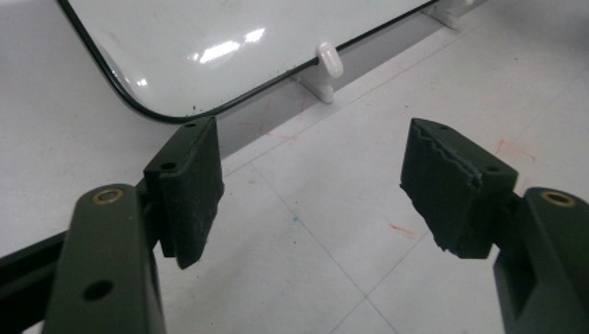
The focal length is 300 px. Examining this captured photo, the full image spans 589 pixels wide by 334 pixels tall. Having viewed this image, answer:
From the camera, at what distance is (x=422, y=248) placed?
158 millimetres

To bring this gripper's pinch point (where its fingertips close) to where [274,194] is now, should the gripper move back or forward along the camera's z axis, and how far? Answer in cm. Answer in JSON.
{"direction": "forward", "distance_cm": 5.6}

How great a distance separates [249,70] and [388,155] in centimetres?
9.8

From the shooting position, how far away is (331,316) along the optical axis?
134 mm

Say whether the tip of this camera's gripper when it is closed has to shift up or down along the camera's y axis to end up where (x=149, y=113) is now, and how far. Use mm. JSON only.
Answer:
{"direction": "up", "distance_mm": 20}

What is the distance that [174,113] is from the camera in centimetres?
14.1

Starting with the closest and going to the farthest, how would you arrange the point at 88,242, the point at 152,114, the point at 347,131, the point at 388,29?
the point at 88,242 → the point at 152,114 → the point at 347,131 → the point at 388,29

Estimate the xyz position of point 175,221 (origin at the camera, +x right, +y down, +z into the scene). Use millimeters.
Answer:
(-32, 15, 81)

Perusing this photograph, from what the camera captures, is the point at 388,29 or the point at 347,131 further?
the point at 388,29

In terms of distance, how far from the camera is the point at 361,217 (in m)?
0.163

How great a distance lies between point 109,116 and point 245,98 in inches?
3.39

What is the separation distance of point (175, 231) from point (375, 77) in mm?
194

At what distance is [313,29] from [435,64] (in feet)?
0.409

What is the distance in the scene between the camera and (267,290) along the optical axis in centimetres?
13.6

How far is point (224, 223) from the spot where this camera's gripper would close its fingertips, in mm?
67

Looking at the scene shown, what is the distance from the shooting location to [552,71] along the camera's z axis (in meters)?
0.265

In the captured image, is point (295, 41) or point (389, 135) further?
point (389, 135)

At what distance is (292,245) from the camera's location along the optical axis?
0.490ft

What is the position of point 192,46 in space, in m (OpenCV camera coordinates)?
(-0.049, -0.058, 0.144)

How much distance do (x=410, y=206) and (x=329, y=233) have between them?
0.051 m

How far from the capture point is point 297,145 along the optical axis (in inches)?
7.23

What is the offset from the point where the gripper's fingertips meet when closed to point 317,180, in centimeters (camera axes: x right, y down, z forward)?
(0.8, 1.2, 6.4)

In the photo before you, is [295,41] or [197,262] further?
[295,41]

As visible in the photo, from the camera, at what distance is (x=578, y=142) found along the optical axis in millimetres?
219

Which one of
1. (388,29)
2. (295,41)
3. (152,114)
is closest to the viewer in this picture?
(152,114)

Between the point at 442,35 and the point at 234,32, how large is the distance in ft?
0.690

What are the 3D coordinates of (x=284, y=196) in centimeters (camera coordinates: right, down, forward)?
(-0.6, 1.6, 16.3)
